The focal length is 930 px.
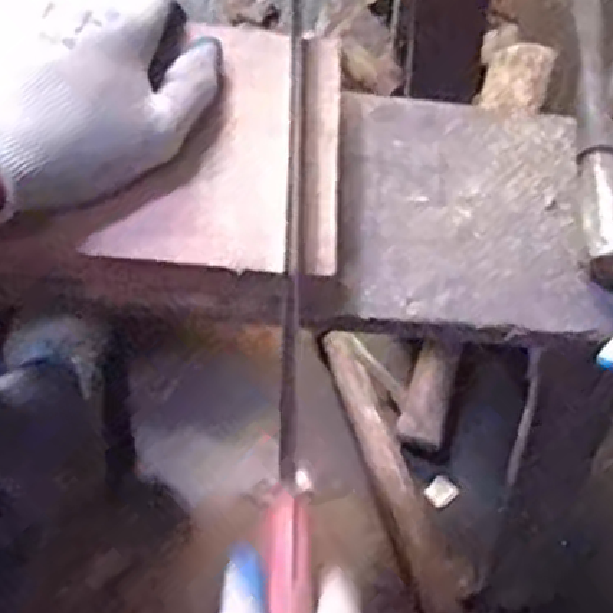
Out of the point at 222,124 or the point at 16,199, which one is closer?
the point at 16,199

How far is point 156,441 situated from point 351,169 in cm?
47.7

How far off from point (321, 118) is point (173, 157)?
0.260 ft

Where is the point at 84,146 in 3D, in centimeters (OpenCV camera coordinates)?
(-9.5, -6.9, 40.4)

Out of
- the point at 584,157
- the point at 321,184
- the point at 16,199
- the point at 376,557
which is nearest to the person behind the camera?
the point at 16,199

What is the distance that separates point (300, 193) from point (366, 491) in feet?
1.653

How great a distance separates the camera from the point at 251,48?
19.04 inches

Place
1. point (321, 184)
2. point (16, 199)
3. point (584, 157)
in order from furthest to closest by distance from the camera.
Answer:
1. point (584, 157)
2. point (321, 184)
3. point (16, 199)

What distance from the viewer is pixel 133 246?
43.3cm

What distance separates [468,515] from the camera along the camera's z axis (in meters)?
0.905

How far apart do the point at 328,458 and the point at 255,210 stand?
0.507 m

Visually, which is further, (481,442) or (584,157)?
(481,442)

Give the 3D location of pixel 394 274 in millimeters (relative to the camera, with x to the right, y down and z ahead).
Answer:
(46, -16, 479)

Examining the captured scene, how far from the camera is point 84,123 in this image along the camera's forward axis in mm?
405

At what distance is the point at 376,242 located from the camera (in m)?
0.484

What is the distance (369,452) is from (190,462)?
17.2cm

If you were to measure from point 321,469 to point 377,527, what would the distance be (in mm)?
78

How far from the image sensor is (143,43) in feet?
1.419

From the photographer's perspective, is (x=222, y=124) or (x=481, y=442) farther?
(x=481, y=442)

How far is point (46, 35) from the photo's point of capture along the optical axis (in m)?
0.424

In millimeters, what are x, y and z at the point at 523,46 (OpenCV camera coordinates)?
(241, -288, 1044)

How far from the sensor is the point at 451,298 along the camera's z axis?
478 millimetres

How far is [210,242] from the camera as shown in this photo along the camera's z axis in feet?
1.437
